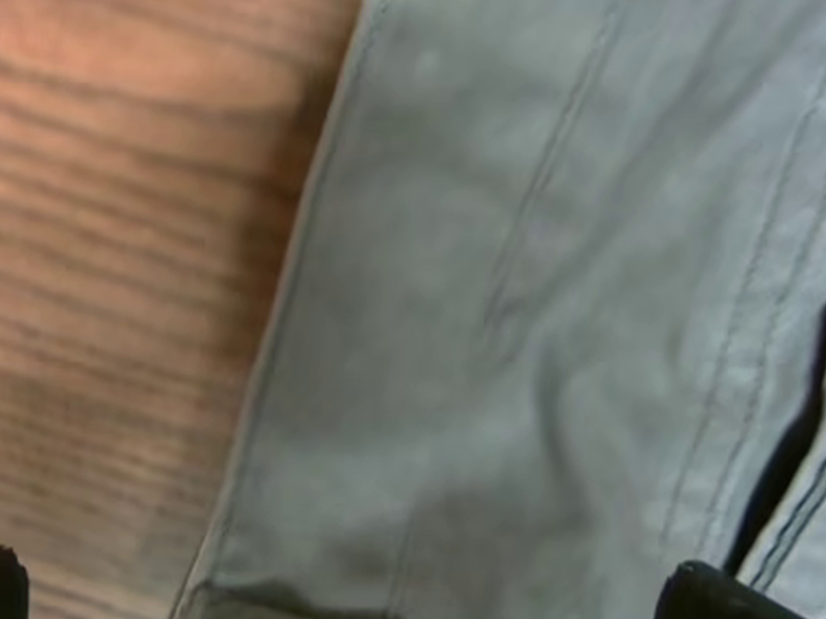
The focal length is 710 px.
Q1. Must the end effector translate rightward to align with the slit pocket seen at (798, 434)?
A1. yes

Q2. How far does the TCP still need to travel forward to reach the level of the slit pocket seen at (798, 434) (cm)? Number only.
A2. 6.1

